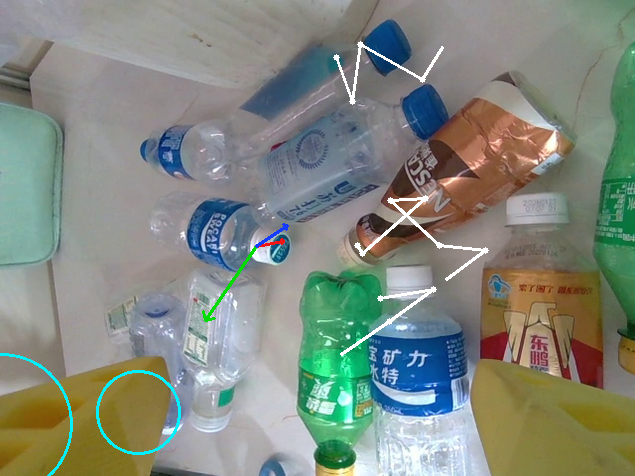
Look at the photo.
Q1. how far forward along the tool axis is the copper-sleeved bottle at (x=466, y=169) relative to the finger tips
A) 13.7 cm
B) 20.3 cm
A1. A

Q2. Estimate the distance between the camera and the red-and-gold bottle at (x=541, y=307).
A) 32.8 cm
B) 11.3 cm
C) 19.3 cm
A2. C

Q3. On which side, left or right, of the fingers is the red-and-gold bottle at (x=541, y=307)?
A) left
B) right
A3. B

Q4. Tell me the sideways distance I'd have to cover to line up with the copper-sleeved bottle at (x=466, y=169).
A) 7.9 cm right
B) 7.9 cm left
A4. A

